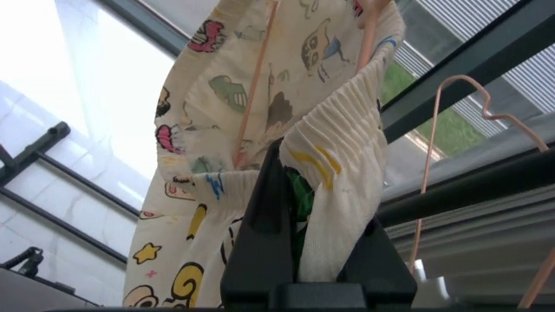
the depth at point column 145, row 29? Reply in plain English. About 1.053 meters from the camera.
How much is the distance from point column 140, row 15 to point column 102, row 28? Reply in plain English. Around 0.141 meters, point to point.
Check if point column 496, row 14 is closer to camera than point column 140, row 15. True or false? true
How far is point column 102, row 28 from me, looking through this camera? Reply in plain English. It's roughly 1.012 meters from the lens.
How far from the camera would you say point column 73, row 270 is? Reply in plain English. Roughly 0.837 meters.
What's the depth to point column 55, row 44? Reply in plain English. Somewhere near 0.939 meters.
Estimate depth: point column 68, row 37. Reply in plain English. 0.961 meters from the camera.
